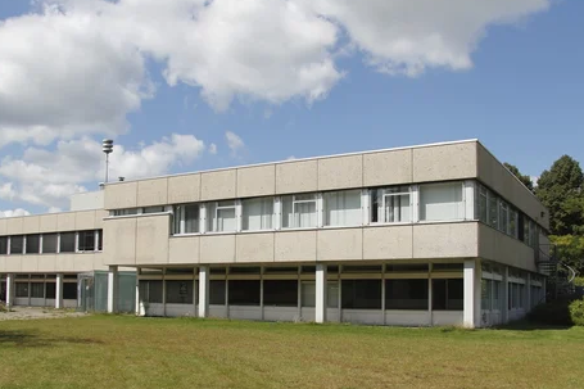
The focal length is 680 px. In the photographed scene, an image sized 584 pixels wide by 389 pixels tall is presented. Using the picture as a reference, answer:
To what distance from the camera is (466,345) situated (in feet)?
72.8

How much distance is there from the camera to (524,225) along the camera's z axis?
42119mm

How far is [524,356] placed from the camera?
63.1ft

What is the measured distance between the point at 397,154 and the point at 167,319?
16.3 m

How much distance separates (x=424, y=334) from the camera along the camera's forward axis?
2696 centimetres

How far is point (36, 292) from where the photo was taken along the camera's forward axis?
199ft

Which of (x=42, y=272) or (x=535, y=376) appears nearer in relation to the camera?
(x=535, y=376)

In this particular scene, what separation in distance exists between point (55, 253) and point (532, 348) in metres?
44.8

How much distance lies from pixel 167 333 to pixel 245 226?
10.6m

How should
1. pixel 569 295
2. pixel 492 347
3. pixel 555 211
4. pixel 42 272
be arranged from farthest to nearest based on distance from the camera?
pixel 555 211, pixel 42 272, pixel 569 295, pixel 492 347

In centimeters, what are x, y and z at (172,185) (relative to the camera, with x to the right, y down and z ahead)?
(-691, -51, 3965)

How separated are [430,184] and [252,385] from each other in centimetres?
1924

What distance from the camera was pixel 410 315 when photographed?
3179 cm

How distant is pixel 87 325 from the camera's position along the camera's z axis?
31.6 meters

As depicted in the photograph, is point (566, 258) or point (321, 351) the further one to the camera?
point (566, 258)

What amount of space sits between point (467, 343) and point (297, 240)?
485 inches

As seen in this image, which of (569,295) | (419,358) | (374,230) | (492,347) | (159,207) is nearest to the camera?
(419,358)

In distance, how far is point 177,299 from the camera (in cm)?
4089

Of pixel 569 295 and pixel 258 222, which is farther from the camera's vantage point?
pixel 569 295

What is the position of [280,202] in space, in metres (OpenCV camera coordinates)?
(-0.59, 0.40, 34.90)

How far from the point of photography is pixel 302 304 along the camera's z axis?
35.2 metres

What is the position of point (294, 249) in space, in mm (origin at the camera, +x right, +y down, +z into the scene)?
(129, 2738, 33713)

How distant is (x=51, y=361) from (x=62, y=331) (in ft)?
36.2
